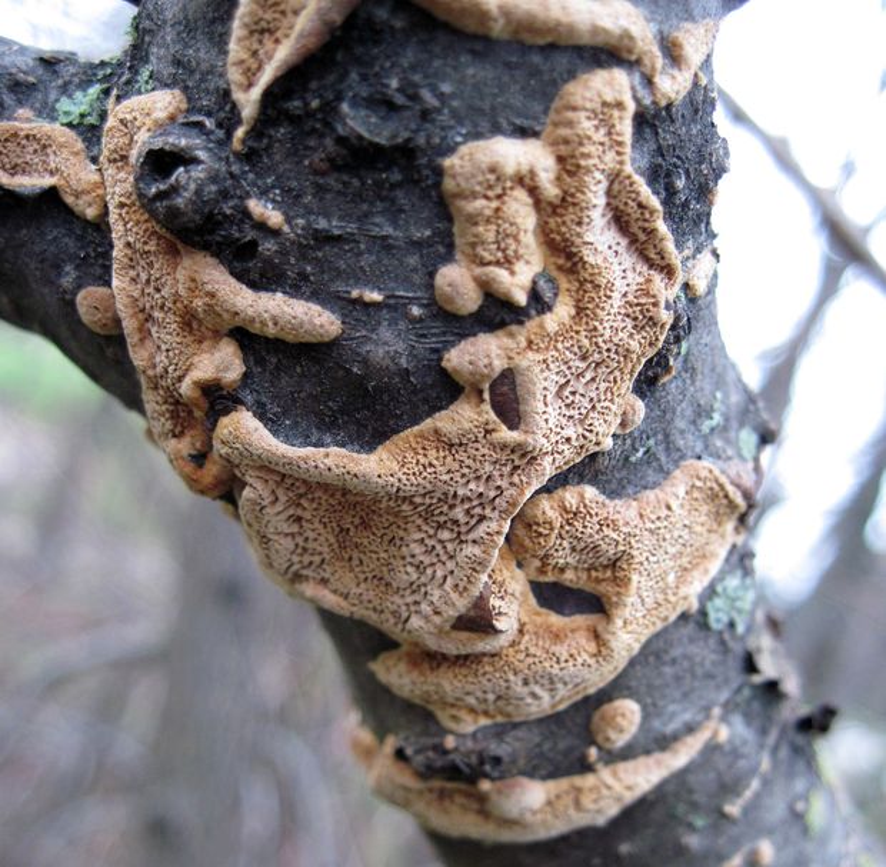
So how far away from us is the small fungal bump at (516, 797) in this picture? (Unit: cm) Just the number.

14.1

From this vantage point, how far off is the point at (519, 686)? (Unit: cm) Just the number.

13.1

Where along the depth axis is the tan fungus crust at (503, 413), counting from the camera? (Unit: cm) Just the number.

11.1

Relative to the camera, is the point at (772, 730) farther off than the point at (619, 416)? Reply YES or NO.

YES.

Tell me how far into the scene the green lichen patch at (730, 603) sits, measured from the camera. (Unit: cm) Just the number.

14.5

